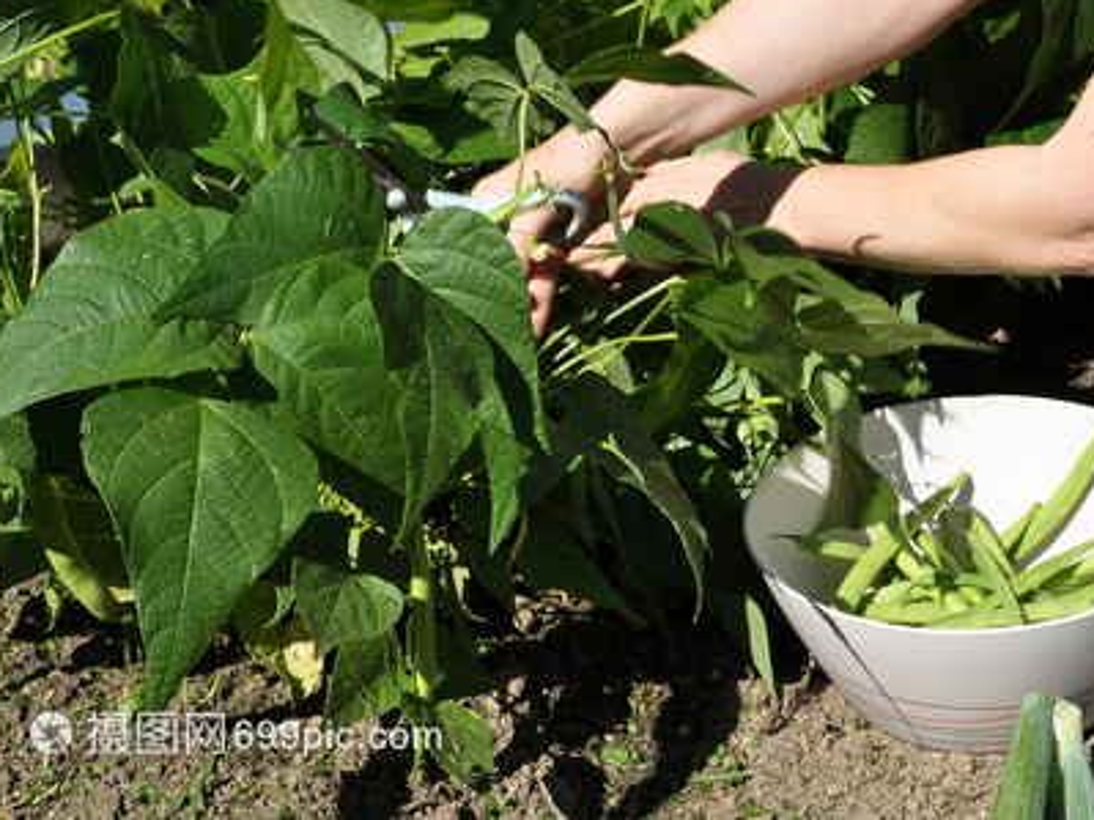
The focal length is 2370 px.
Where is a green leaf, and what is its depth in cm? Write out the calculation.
Position in the image: (511, 333)
Opposite edges: (456, 209), (516, 519)
Size in pixels = sqrt((516 - 456)^2 + (519 - 209)^2) = 316 px
Actual size ≈ 13.9 cm
Distance = focal length * actual size / size in pixels = 2370 * 13.9 / 316 = 104.2 cm
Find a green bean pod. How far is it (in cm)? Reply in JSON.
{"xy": [1067, 495], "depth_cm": 136.1}
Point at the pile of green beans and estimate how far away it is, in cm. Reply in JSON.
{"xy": [982, 558], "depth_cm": 126.1}
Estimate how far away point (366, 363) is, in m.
1.040
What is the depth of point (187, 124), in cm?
116.8
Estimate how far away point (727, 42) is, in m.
1.332
